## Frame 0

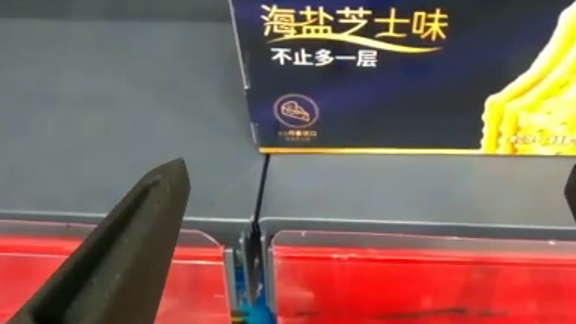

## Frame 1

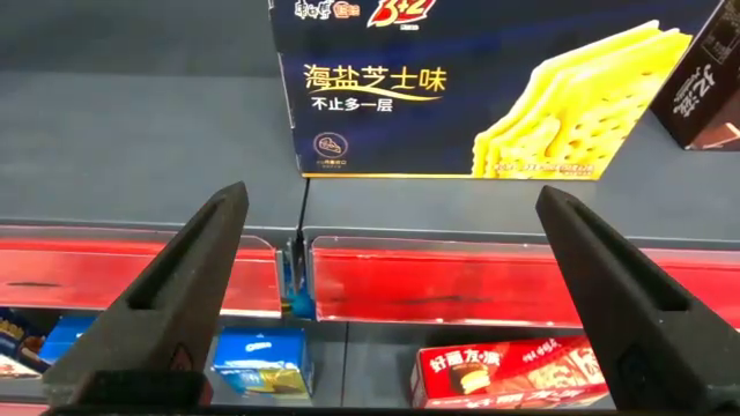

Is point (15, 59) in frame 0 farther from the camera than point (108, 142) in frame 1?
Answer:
Yes.
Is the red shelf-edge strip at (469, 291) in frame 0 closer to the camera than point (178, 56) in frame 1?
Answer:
Yes.
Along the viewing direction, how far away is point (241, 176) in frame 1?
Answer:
20.8 cm.
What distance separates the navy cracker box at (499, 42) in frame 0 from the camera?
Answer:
15.9 cm.
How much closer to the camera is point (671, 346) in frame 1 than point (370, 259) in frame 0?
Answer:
10.6 cm.
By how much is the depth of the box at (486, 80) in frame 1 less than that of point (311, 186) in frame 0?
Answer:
3.6 cm.
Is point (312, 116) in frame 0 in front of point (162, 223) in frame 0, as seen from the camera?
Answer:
No.
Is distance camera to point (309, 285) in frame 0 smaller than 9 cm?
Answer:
No.
